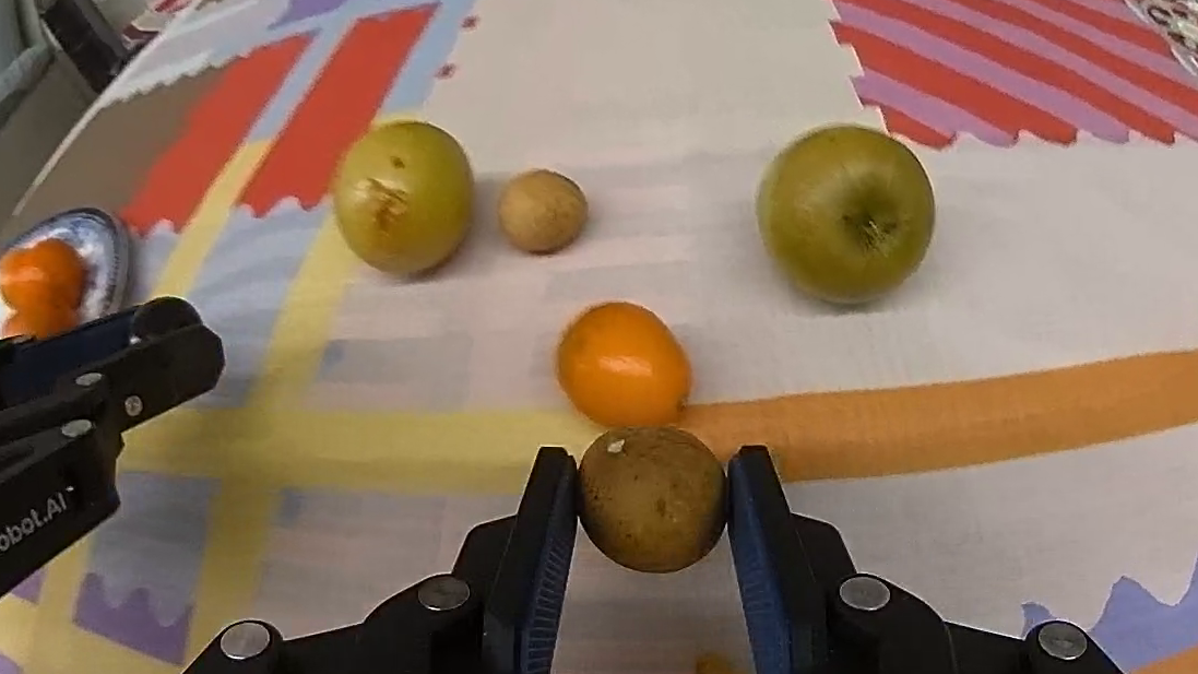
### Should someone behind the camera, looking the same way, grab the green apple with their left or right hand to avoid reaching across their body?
right

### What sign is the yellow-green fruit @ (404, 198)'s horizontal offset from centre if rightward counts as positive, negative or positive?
negative

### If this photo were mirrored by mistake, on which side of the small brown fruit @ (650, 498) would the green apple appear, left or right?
left

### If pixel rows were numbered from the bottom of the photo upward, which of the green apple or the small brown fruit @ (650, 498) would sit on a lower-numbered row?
the small brown fruit

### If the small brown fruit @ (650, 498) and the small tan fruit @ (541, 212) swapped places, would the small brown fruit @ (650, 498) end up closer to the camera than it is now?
no

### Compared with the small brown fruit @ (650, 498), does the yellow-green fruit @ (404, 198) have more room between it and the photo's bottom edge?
yes

